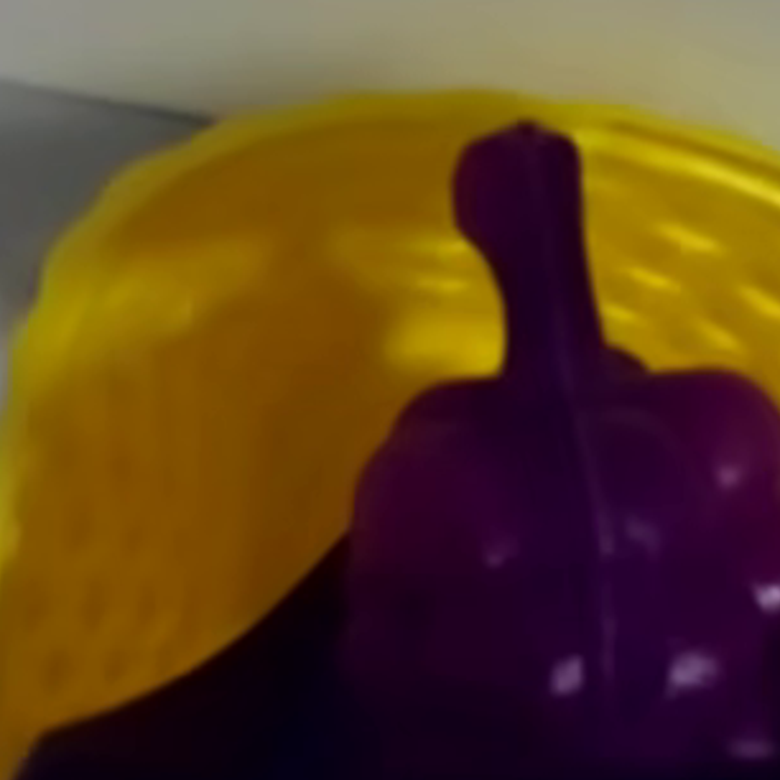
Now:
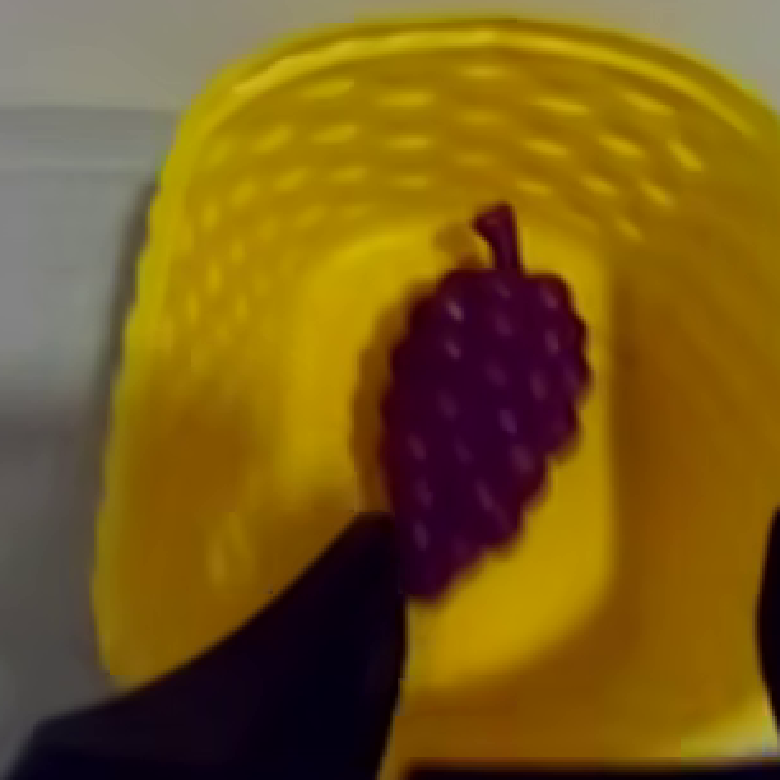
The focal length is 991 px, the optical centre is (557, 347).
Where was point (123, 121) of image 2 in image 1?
[54, 102]
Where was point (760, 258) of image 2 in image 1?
out of view
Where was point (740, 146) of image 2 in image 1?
out of view
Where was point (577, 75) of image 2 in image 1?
[724, 209]
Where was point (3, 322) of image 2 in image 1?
out of view
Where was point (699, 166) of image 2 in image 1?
out of view
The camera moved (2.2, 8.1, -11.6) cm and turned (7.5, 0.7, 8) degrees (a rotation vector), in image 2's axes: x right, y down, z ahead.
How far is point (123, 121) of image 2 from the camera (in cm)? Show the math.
Same point in image 1: (54, 102)
Lens distortion: too large to triangulate
Estimated depth ≈ 39.5 cm
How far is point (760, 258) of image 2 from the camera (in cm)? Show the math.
Same point in image 1: out of view, so can't triangulate
Estimated depth ≈ 29.7 cm
